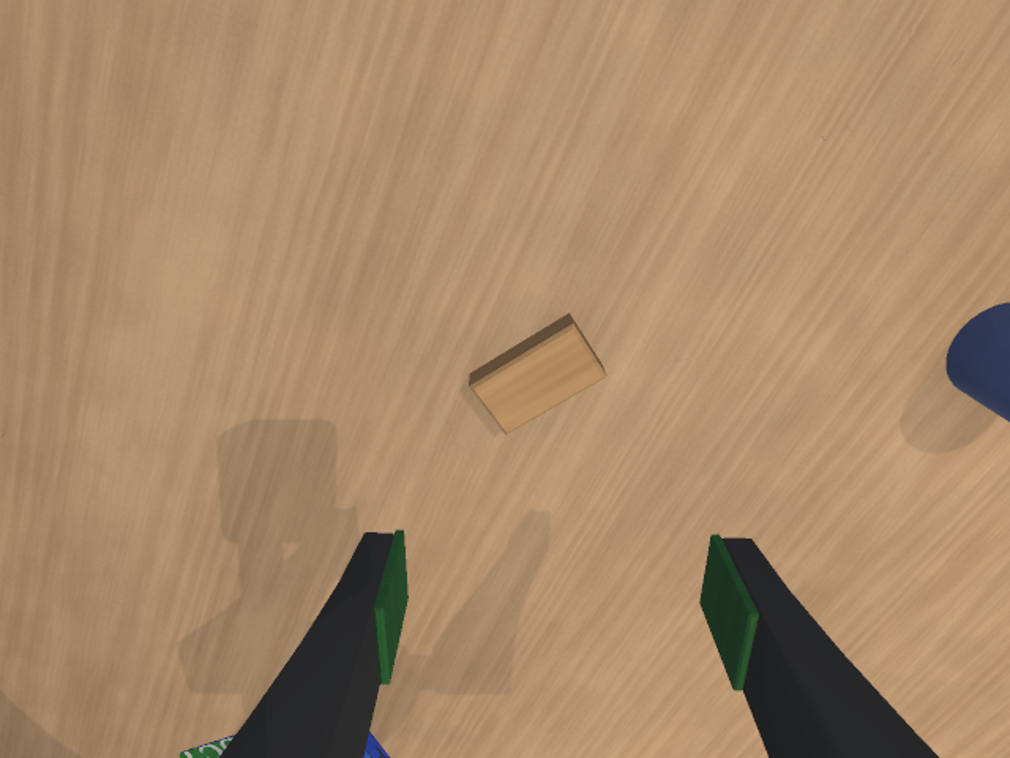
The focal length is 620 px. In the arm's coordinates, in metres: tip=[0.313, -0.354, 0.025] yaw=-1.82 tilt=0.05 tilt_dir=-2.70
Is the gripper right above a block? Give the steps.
Block: at (537, 375)
Where the gripper would land: (532, 397)
Error right in the image: about 0.001 m
Error up in the image: about 0.008 m
Image right, in the arm's axes = (cos(yaw), sin(yaw)) = (cos(-1.82), sin(-1.82)) = (-0.247, -0.969)
Image up, in the arm's axes = (-sin(yaw), cos(yaw)) = (0.969, -0.247)
Move = error right * image right + error up * image up = 0.001 * (-0.247, -0.969) + 0.008 * (0.969, -0.247) = (0.008, -0.003) m
New position = tip + move = (0.313, -0.354) + (0.008, -0.003) = (0.321, -0.357) m
Length of the move = sqrt(0.008^2 + (-0.003)^2) = 0.009 m
Lined up (within 0.02 m)? 0.009 < 0.02, so yes
